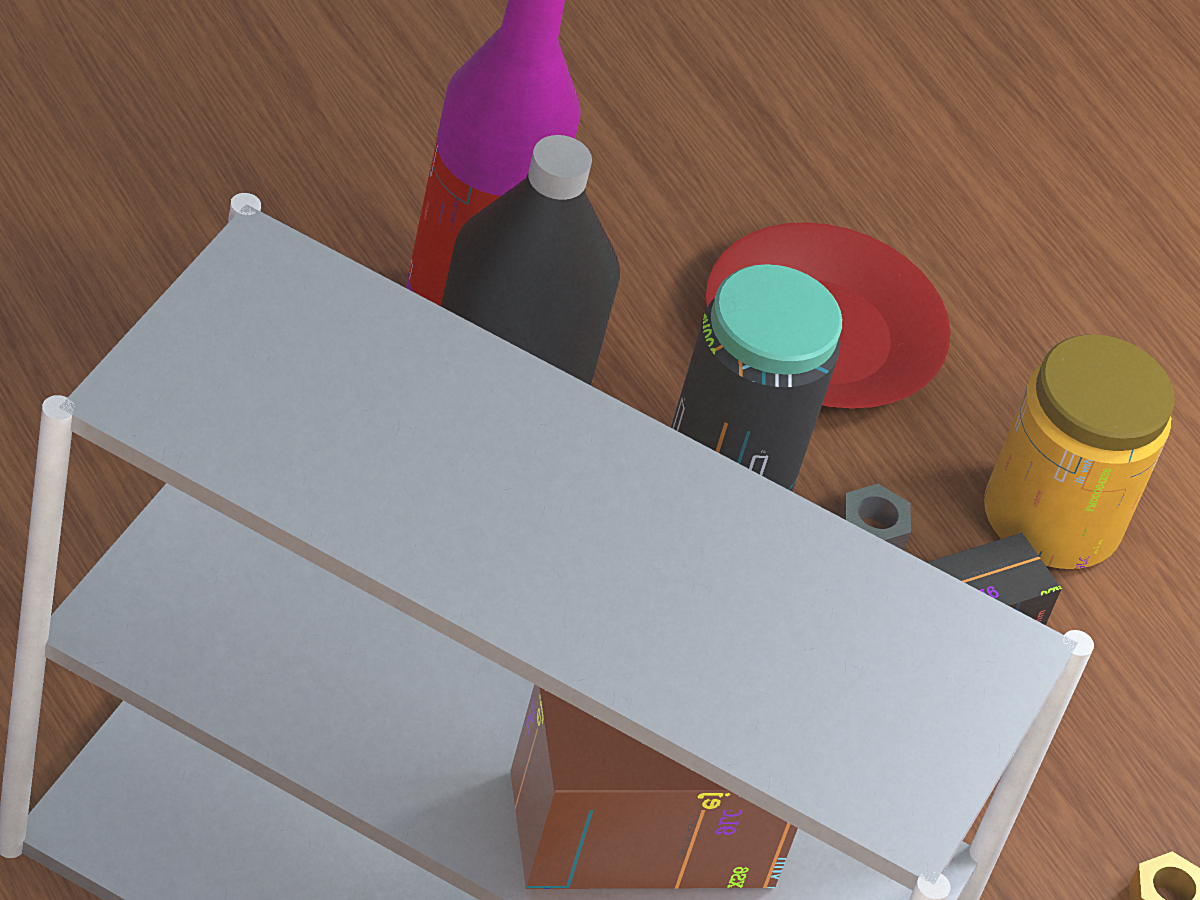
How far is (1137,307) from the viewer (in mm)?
2362

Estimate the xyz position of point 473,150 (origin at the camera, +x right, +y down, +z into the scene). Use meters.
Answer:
(-0.070, -0.166, 2.094)

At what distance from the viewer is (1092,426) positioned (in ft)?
6.951

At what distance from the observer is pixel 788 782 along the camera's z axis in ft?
5.358

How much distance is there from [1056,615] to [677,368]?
0.271 metres

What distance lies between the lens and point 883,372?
227.7cm

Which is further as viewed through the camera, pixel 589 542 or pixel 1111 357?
pixel 1111 357

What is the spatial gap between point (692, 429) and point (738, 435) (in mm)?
33

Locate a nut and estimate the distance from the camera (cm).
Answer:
(880,511), 220.1 cm

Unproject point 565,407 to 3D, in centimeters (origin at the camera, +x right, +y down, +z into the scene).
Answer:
(-1.6, -2.0, 175.1)

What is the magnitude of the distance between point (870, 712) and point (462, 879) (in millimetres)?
231

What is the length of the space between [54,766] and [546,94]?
1.483 feet

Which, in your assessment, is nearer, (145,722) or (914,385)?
(145,722)

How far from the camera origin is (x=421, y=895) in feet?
6.456

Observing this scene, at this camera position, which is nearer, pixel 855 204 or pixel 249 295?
pixel 249 295

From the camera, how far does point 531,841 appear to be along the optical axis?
1766mm

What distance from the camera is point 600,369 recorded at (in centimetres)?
224.6

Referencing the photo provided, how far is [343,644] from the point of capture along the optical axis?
1.852 m
